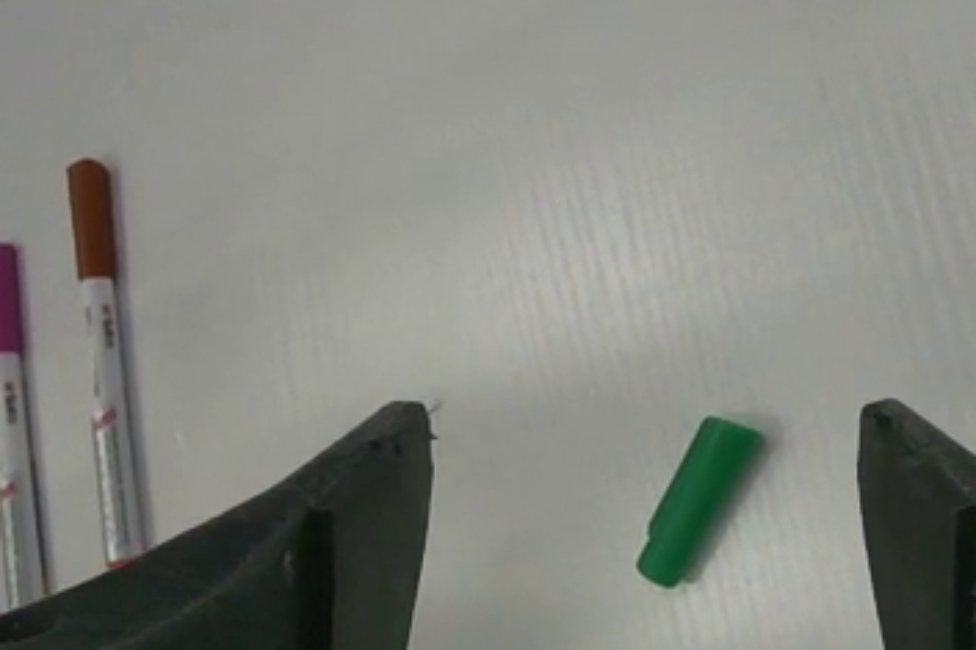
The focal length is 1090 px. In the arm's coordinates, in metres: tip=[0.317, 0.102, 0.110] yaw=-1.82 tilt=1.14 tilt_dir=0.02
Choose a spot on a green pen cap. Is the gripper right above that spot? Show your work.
Green pen cap: at (698, 499)
Going straight down, the gripper lands at: (873, 454)
Offset right in the picture ≈ -0.038 m
Offset up in the picture ≈ -0.010 m
Picture right, in the arm's axes = (cos(yaw), sin(yaw)) = (cos(-1.82), sin(-1.82)) = (-0.247, -0.969)
Picture up, in the arm's axes = (-sin(yaw), cos(yaw)) = (0.969, -0.247)
Move = offset right * picture right + offset up * picture up = -0.038 * (-0.247, -0.969) + (-0.010) * (0.969, -0.247) = (0.000, 0.039) m
Target = tip + move = (0.317, 0.102) + (0.000, 0.039) = (0.317, 0.141) m
Distance to move = sqrt(0.000^2 + 0.039^2) = 0.039 m
Lined up (within 0.02 m)? 0.039 >= 0.02, so no
